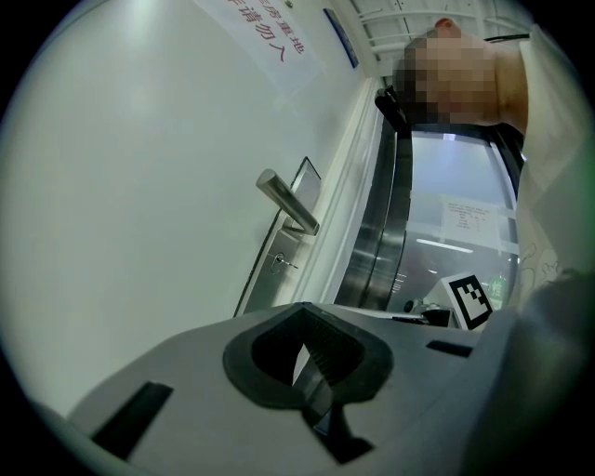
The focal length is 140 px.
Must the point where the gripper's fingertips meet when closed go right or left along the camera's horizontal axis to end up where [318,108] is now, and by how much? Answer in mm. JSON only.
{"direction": "right", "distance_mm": 35}

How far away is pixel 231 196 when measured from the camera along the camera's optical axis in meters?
0.165

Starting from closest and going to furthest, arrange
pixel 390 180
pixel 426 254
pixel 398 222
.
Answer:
pixel 426 254, pixel 398 222, pixel 390 180

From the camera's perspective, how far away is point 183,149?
107 millimetres

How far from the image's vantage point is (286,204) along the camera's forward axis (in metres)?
0.161

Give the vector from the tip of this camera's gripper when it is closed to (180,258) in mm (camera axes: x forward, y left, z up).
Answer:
(19, 141, 28)

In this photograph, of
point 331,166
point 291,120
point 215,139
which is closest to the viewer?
point 215,139

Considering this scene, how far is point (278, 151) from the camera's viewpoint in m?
0.203

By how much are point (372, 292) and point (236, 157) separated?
2.091 feet

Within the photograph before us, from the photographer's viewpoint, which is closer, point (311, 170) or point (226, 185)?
point (226, 185)

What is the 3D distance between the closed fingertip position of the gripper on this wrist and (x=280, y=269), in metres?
0.144

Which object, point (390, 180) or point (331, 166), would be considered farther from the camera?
point (390, 180)

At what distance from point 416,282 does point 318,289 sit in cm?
47.2

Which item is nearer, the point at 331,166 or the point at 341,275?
the point at 331,166

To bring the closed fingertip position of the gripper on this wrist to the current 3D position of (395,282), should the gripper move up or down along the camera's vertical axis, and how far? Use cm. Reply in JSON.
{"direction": "down", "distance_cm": 13.8}

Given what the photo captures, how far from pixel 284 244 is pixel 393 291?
1.743ft

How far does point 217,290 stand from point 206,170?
0.505ft

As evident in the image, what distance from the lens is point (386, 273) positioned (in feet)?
1.752

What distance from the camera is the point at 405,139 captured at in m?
0.707

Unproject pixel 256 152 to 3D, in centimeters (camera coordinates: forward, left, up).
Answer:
(17.4, 6.0, 11.8)

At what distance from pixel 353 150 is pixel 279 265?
1.201 ft

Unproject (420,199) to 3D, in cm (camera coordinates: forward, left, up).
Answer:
(56.5, -61.1, 18.7)

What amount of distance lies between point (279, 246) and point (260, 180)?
0.418 ft

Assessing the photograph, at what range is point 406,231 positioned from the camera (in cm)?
55.4

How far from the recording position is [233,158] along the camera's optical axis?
0.154 m

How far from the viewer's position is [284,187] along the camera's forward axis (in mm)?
144

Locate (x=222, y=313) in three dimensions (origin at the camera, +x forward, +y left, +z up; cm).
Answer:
(18.0, 11.5, -11.6)
